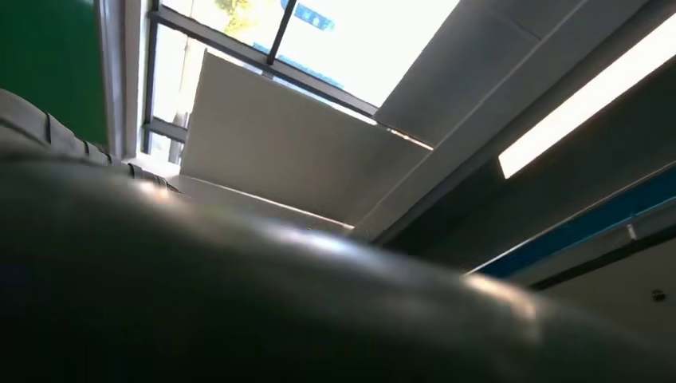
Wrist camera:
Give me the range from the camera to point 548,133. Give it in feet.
5.9 feet.
